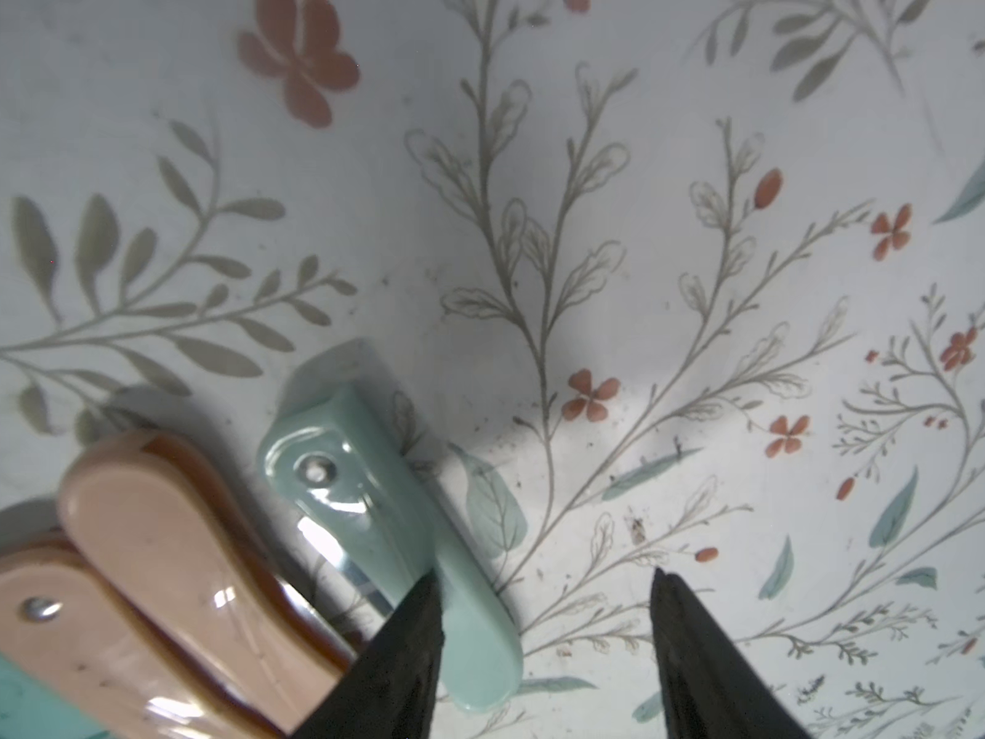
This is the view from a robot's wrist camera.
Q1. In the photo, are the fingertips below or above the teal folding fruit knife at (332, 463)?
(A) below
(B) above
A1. A

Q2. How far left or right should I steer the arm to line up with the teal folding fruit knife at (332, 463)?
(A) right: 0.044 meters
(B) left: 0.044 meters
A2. B

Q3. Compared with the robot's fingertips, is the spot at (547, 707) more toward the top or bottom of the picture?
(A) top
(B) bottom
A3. B

